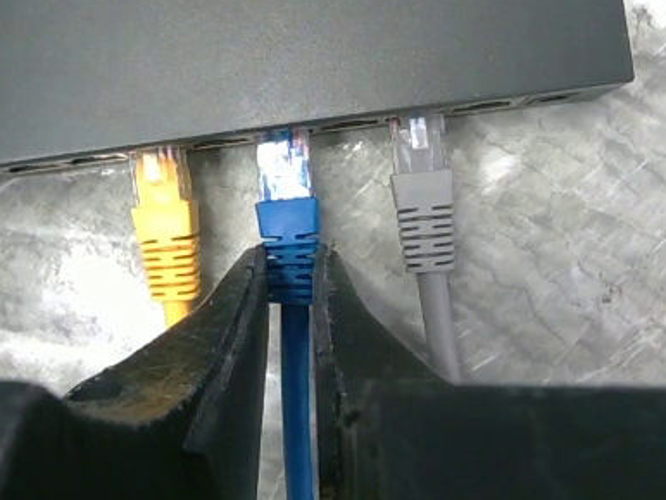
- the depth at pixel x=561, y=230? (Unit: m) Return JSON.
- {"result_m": 0.161}
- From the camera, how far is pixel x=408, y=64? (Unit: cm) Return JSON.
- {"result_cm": 13.4}
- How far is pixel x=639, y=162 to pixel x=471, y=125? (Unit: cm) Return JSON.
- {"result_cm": 4.0}
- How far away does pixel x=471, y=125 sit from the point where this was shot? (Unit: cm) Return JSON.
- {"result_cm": 16.0}
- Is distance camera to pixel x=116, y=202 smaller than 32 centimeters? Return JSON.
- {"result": true}
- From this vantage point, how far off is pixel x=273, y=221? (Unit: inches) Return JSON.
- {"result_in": 5.6}
